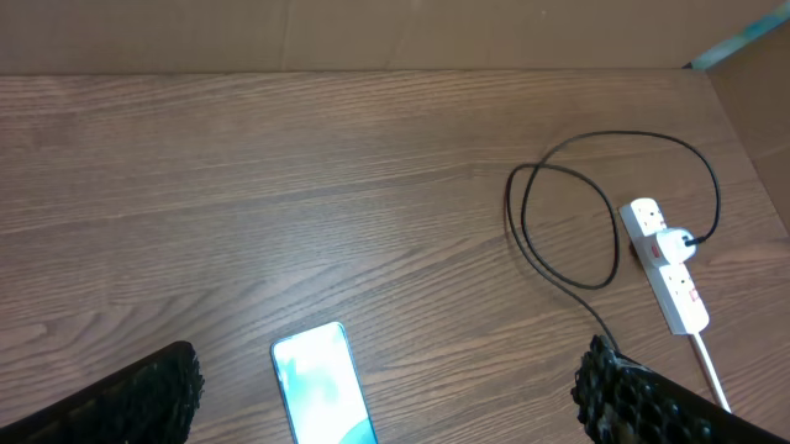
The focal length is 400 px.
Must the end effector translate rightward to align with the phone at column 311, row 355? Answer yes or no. no
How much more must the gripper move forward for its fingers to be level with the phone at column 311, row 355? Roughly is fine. roughly 24 cm
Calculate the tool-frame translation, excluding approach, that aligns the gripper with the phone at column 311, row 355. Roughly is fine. left by 9 cm, down by 23 cm
